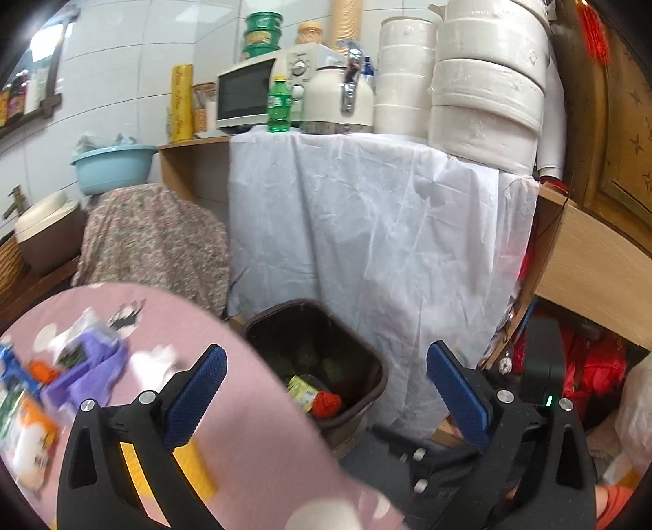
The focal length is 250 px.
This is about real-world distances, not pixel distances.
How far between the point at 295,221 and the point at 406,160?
0.962 ft

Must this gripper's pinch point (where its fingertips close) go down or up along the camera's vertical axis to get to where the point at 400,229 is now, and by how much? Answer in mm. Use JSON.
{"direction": "up", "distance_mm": 114}

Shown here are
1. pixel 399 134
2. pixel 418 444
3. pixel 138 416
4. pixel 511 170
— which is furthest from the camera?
pixel 399 134

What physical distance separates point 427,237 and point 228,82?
829 mm

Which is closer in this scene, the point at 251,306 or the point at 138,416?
the point at 138,416

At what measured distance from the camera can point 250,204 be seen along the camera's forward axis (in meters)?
0.613

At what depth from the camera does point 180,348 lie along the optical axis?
0.850 ft

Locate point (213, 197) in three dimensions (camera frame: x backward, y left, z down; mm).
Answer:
(-1084, 552, -366)

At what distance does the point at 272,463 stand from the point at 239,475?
0.033 m

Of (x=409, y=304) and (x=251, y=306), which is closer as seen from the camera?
(x=409, y=304)

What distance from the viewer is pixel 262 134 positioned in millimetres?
552

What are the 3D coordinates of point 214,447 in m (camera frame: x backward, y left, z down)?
(-0.168, 0.101, 0.157)

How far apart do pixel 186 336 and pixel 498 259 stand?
0.494 metres

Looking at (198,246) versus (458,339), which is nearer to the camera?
(458,339)

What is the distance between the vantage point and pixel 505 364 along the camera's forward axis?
44.6 cm

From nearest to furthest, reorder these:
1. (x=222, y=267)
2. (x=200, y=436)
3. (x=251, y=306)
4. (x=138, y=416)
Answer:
1. (x=138, y=416)
2. (x=200, y=436)
3. (x=251, y=306)
4. (x=222, y=267)

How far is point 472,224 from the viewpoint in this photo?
0.351m

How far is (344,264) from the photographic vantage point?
0.517 metres

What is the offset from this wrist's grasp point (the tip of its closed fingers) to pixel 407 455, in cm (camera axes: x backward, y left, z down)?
(-0.6, -5.7, 9.5)

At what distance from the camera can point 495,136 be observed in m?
0.287

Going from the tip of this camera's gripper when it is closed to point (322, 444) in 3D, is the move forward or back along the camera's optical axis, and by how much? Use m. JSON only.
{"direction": "forward", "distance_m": 0.056}

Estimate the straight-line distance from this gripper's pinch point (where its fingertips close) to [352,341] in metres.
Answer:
0.395

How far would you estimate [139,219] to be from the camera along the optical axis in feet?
1.901

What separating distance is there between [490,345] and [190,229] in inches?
37.19

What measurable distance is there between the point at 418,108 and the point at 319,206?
0.320 metres

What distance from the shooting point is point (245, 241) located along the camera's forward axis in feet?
2.211

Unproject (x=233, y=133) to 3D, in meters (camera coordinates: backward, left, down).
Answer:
(-0.749, 0.334, -0.498)
